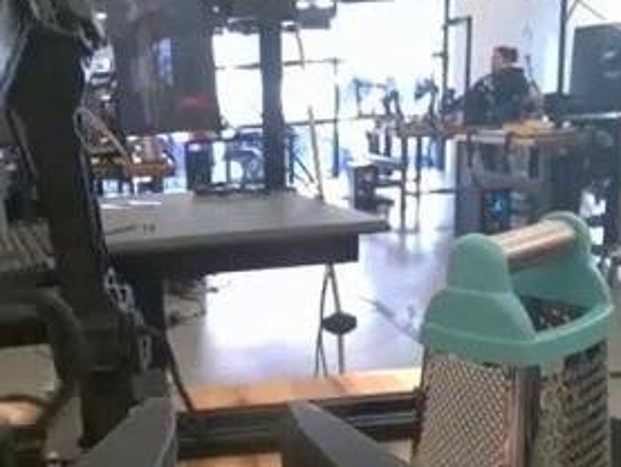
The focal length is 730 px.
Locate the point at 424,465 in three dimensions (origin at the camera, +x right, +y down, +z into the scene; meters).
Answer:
(0.072, 0.149, 0.475)

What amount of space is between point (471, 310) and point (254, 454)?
0.33m

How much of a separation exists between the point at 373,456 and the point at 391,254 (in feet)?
16.22

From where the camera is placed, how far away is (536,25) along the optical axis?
16.153ft

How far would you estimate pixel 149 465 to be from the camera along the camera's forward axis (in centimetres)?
7.8

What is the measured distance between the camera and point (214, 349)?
11.022ft

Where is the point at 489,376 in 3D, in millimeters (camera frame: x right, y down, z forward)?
(101, 83, 439)

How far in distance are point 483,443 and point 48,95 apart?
38.3 cm

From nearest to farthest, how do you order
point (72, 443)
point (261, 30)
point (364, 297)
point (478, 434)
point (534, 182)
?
point (478, 434) < point (72, 443) < point (261, 30) < point (364, 297) < point (534, 182)

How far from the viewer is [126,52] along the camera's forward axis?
1.28 meters

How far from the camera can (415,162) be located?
4.96 metres

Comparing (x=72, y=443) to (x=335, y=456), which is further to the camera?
(x=72, y=443)

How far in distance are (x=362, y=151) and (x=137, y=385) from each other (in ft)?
14.34

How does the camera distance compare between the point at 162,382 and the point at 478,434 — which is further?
the point at 162,382

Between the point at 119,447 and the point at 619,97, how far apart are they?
4.79 m

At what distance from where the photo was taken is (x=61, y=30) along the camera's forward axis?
49.9 centimetres

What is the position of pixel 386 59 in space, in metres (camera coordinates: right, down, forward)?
(0.453, -1.096, 4.936)

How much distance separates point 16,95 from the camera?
525mm

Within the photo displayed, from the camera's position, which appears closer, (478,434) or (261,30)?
(478,434)

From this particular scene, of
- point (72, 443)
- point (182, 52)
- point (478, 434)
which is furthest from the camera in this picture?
point (182, 52)

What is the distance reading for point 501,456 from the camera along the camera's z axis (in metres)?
0.44

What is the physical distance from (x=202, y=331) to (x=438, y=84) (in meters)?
2.35

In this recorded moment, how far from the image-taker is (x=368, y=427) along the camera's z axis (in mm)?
716
